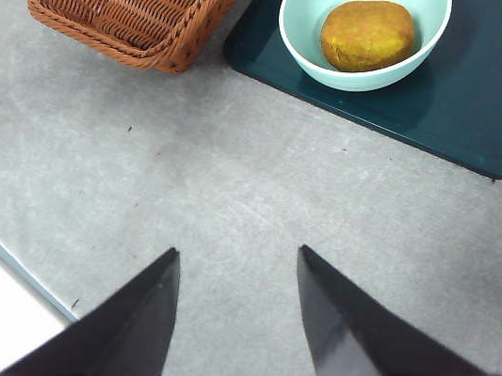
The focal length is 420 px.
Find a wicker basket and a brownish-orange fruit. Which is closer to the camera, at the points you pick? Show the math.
Wicker basket: at (144, 1), depth ≈ 45.0 cm
Brownish-orange fruit: at (366, 34), depth ≈ 31.2 cm
Comparison: 31.2 < 45.0
Closer: brownish-orange fruit
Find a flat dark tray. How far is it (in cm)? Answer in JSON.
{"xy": [473, 113], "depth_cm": 31.5}
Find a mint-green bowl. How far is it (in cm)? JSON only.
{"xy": [305, 38], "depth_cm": 34.7}
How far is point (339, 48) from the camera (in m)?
0.322
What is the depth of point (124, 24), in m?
0.444
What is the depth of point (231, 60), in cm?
39.4
